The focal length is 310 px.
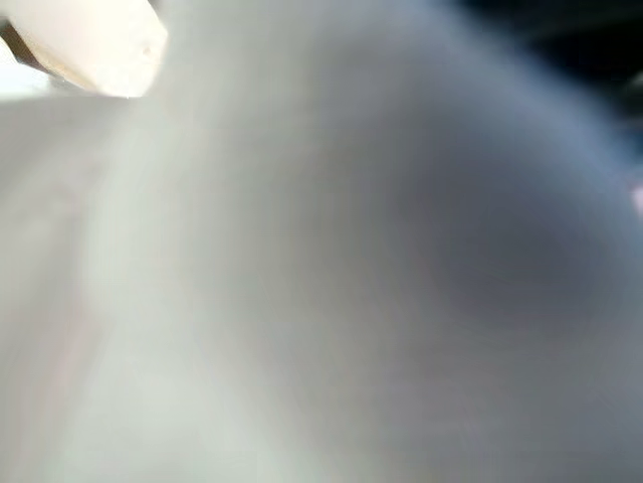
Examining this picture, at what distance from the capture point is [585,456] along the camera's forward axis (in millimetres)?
87

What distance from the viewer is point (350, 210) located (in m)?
0.111

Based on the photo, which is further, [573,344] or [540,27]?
[540,27]

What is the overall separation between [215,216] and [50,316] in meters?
0.188

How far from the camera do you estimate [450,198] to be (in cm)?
10.7

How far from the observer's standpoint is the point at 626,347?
0.105 m

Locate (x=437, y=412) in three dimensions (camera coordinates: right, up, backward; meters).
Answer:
(0.031, -0.045, -0.092)

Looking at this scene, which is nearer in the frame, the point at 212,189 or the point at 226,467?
the point at 226,467

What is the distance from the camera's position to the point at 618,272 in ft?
0.332

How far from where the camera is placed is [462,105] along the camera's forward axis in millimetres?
114

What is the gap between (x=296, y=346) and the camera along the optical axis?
10.1cm

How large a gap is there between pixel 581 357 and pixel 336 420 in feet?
0.245

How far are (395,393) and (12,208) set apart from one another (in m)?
0.176

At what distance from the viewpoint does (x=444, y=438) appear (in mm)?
90

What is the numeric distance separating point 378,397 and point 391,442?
1.2 cm

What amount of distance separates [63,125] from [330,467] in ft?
0.574

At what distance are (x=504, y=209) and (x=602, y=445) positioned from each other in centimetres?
7.2

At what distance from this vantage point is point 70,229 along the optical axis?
0.624 feet

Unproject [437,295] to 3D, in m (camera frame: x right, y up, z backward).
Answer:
(0.035, -0.012, -0.102)

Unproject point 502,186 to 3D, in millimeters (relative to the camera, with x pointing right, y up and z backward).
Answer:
(58, 24, -106)

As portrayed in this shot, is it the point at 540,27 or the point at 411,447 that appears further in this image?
the point at 540,27
